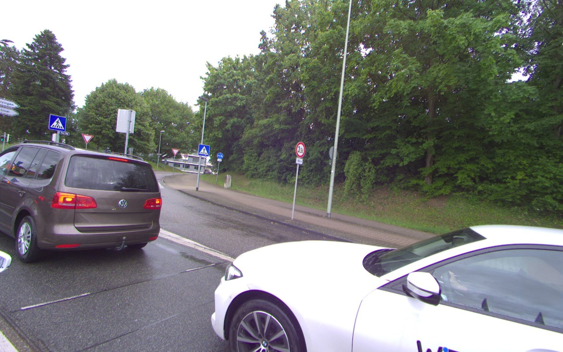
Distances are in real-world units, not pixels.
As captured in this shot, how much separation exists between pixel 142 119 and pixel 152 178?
5711cm

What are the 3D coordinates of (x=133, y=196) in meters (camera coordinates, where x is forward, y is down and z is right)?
(4.38, 0.19, -2.25)

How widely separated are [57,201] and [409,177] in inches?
665

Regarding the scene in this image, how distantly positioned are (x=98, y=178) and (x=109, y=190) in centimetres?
91

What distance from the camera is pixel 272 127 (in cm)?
2456

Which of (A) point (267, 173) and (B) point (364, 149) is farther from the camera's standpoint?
(A) point (267, 173)

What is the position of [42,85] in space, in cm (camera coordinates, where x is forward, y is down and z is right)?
(4894, -1602, -4060)

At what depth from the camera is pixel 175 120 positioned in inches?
2765

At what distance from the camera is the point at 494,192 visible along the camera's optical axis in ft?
46.5

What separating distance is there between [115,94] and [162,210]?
55.9 m

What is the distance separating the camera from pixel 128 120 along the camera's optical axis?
39.1 metres

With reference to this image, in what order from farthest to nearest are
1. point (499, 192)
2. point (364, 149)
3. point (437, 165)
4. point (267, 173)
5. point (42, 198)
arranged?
point (267, 173) → point (364, 149) → point (437, 165) → point (499, 192) → point (42, 198)

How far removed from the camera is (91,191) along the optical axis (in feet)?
12.8

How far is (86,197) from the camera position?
12.7 ft

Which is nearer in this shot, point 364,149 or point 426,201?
point 426,201

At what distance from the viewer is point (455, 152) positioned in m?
15.2

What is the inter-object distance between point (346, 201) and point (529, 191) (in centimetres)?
872

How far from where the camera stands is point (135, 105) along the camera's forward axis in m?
53.6

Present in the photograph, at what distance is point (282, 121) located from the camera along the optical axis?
2002cm

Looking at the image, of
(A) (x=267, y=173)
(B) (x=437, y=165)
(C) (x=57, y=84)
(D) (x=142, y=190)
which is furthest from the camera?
(C) (x=57, y=84)

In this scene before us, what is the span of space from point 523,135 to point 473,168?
245cm

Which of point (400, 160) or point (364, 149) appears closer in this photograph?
point (400, 160)

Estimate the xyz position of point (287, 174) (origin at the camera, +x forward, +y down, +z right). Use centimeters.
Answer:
(2264, -72, 35)
